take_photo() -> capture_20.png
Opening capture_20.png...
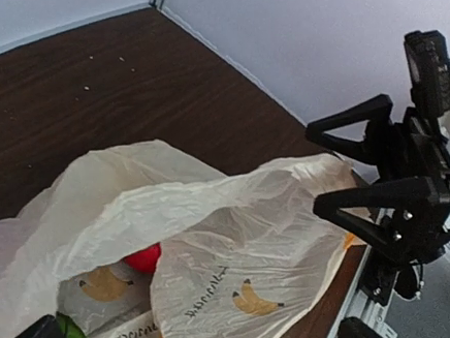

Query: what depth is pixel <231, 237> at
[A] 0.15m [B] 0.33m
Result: [B] 0.33m
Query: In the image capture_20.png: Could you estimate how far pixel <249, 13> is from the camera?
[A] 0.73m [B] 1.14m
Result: [A] 0.73m
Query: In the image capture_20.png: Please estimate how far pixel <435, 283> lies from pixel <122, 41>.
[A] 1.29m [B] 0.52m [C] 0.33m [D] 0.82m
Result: [D] 0.82m
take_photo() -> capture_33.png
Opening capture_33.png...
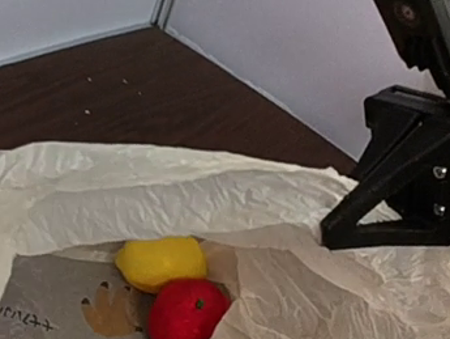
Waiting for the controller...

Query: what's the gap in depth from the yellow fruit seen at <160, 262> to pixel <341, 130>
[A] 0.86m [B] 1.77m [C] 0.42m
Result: [C] 0.42m
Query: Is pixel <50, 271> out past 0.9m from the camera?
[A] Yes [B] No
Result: [B] No
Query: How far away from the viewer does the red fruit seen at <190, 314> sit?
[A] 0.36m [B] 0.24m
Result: [A] 0.36m
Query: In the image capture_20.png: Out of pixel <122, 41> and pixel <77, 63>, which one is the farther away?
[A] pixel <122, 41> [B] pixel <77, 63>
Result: [A] pixel <122, 41>
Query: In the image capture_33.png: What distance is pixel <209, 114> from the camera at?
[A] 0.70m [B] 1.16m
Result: [A] 0.70m
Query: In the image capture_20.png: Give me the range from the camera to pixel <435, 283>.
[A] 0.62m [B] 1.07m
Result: [A] 0.62m
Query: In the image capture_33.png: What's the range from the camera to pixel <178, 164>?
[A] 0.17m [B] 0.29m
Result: [A] 0.17m
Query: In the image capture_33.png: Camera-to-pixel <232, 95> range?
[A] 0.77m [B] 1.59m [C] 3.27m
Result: [A] 0.77m
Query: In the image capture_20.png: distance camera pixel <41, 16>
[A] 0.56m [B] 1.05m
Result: [A] 0.56m
